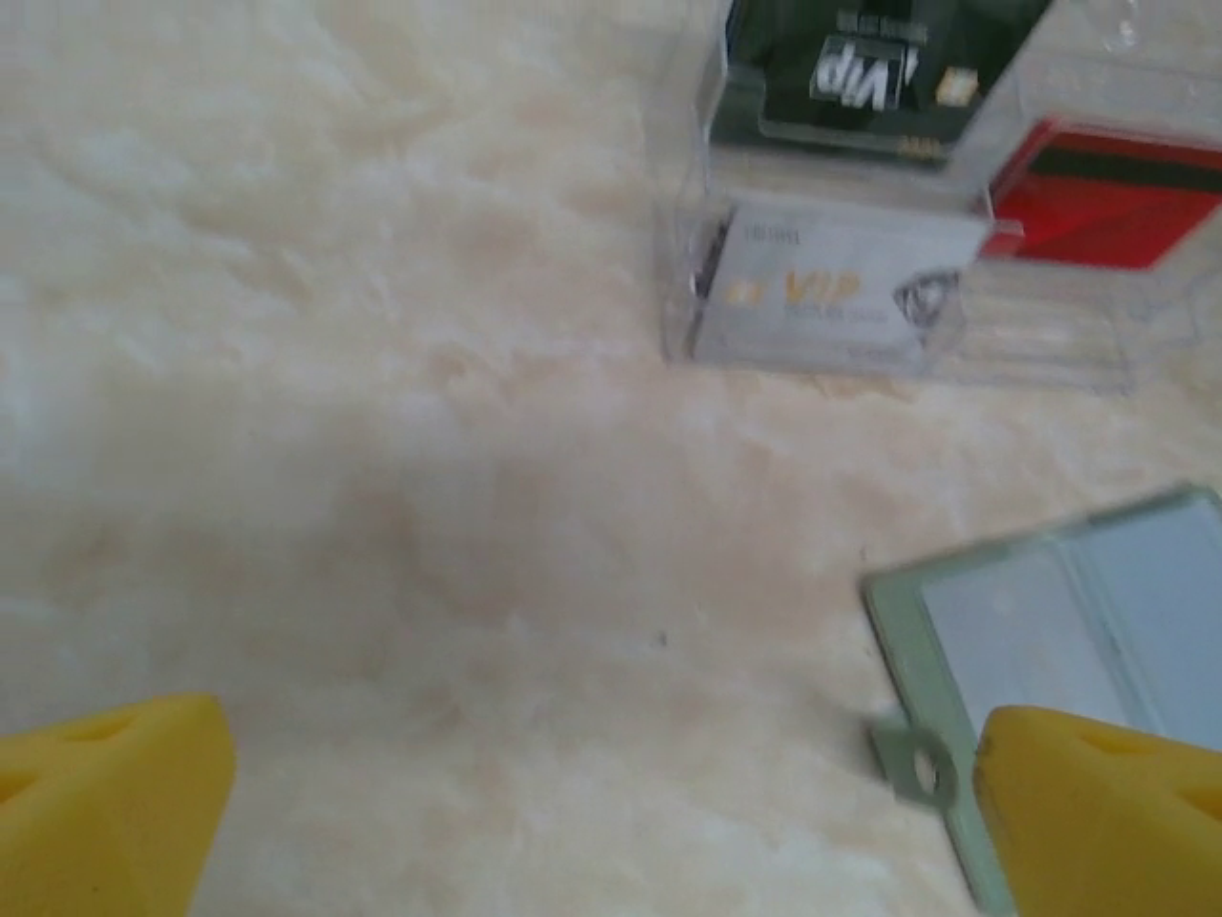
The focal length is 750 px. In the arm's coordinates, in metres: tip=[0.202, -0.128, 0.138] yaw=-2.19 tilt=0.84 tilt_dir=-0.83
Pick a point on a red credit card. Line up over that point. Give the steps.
Red credit card: at (1096, 195)
Where the gripper would land: (497, 745)
Error right in the picture ≈ 0.186 m
Error up in the picture ≈ 0.175 m
Picture right, in the arm's axes = (cos(yaw), sin(yaw)) = (cos(-2.19), sin(-2.19)) = (-0.580, -0.814)
Picture up, in the arm's axes = (-sin(yaw), cos(yaw)) = (0.814, -0.580)
Move = error right * picture right + error up * picture up = 0.186 * (-0.580, -0.814) + 0.175 * (0.814, -0.580) = (0.035, -0.253) m
New position = tip + move = (0.202, -0.128) + (0.035, -0.253) = (0.237, -0.381) m
Distance to move = sqrt(0.035^2 + (-0.253)^2) = 0.255 m
Lined up already (within 0.02 m)? 0.255 >= 0.02, so no
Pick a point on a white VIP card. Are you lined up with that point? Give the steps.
White VIP card: at (837, 285)
Where the gripper would land: (497, 745)
Error right in the picture ≈ 0.100 m
Error up in the picture ≈ 0.142 m
Picture right, in the arm's axes = (cos(yaw), sin(yaw)) = (cos(-2.19), sin(-2.19)) = (-0.580, -0.814)
Picture up, in the arm's axes = (-sin(yaw), cos(yaw)) = (0.814, -0.580)
Move = error right * picture right + error up * picture up = 0.100 * (-0.580, -0.814) + 0.142 * (0.814, -0.580) = (0.058, -0.164) m
New position = tip + move = (0.202, -0.128) + (0.058, -0.164) = (0.260, -0.292) m
Distance to move = sqrt(0.058^2 + (-0.164)^2) = 0.174 m
Lined up (within 0.02 m)? 0.174 >= 0.02, so no
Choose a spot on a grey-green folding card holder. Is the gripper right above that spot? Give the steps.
Grey-green folding card holder: at (1089, 616)
Where the gripper would land: (497, 745)
Error right in the picture ≈ 0.197 m
Error up in the picture ≈ 0.042 m
Picture right, in the arm's axes = (cos(yaw), sin(yaw)) = (cos(-2.19), sin(-2.19)) = (-0.580, -0.814)
Picture up, in the arm's axes = (-sin(yaw), cos(yaw)) = (0.814, -0.580)
Move = error right * picture right + error up * picture up = 0.197 * (-0.580, -0.814) + 0.042 * (0.814, -0.580) = (-0.080, -0.185) m
New position = tip + move = (0.202, -0.128) + (-0.080, -0.185) = (0.122, -0.313) m
Distance to move = sqrt((-0.080)^2 + (-0.185)^2) = 0.202 m
Lined up (within 0.02 m)? 0.202 >= 0.02, so no
